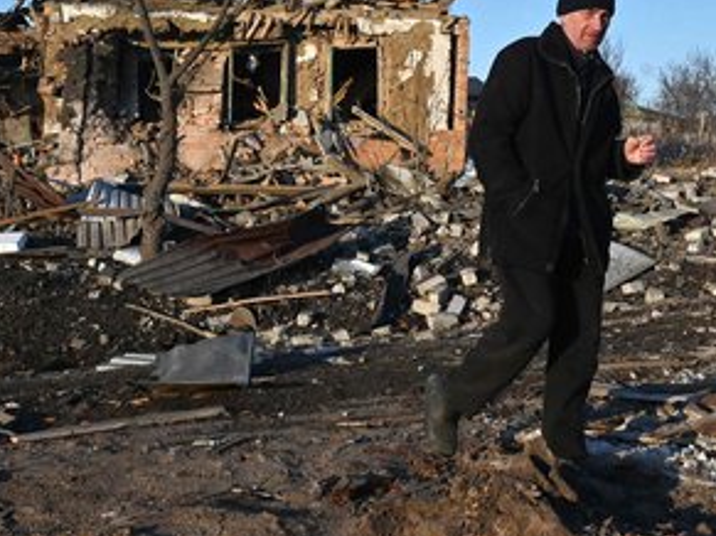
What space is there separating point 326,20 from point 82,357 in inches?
364

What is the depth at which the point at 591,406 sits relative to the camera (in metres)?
6.15

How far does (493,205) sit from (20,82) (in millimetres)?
18028

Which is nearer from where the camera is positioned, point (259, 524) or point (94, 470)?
point (259, 524)

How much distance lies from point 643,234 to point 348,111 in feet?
22.5

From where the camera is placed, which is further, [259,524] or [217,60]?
[217,60]

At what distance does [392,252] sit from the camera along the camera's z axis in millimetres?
13466

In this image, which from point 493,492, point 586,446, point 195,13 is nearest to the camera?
point 493,492

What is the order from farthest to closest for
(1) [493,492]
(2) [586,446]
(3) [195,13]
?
(3) [195,13] → (2) [586,446] → (1) [493,492]

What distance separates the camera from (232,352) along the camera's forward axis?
806 cm

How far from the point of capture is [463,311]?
38.0 ft

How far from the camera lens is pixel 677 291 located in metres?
11.9

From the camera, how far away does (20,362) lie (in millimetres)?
10943

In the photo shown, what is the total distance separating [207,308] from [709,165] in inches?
464

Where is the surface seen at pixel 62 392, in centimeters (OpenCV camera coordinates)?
(-182, 77, 819)

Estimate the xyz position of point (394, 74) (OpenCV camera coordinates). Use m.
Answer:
(0.56, -2.91, 19.19)

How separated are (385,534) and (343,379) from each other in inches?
172

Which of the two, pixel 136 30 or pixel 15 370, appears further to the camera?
pixel 136 30

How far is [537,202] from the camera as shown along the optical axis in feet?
14.4

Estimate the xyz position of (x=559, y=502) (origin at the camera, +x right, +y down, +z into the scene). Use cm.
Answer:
(65, 76, 412)

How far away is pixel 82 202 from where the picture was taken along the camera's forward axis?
15921mm

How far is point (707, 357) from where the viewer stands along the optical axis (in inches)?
298

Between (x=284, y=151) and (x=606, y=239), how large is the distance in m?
14.9
